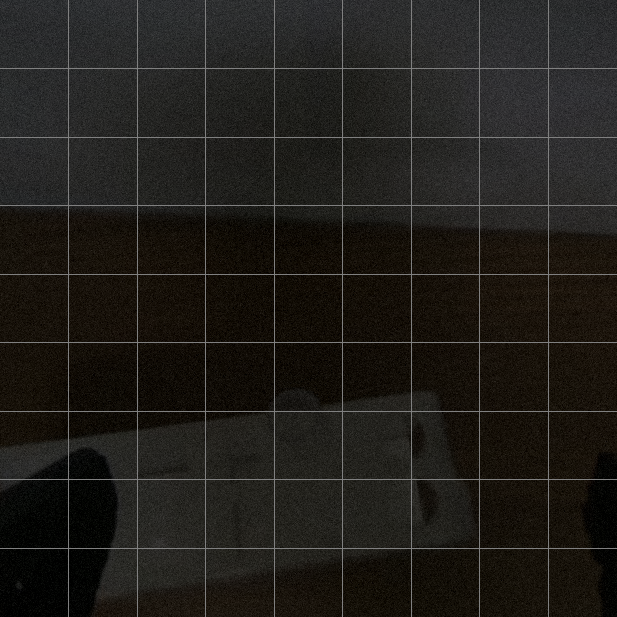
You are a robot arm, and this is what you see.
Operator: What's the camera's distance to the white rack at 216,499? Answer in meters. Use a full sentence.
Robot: The depth of the white rack at 216,499 is 0.193 m.
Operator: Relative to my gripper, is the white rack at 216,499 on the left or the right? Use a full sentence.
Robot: To grasp the white rack at 216,499, the jaws have to slide left.
